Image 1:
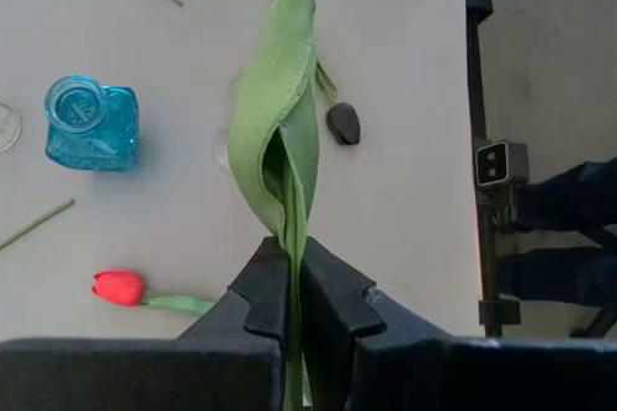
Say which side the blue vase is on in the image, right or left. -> left
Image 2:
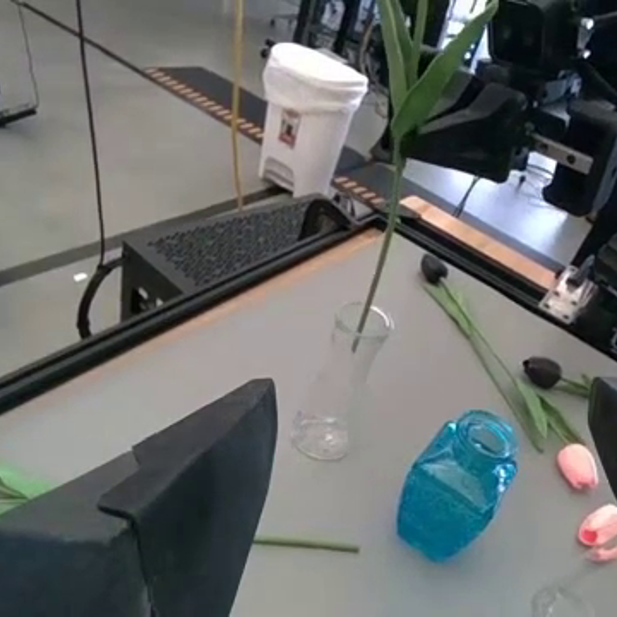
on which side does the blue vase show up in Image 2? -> right
